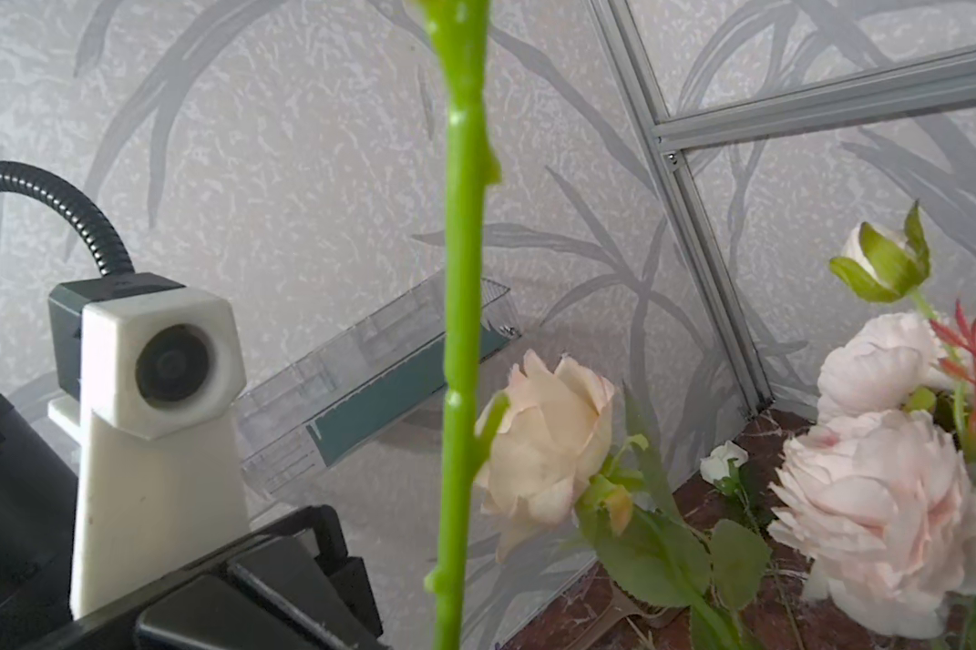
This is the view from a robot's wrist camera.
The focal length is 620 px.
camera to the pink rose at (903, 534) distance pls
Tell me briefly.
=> The depth of the pink rose at (903, 534) is 0.197 m.
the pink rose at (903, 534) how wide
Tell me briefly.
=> In reality, the pink rose at (903, 534) is 0.062 m wide.
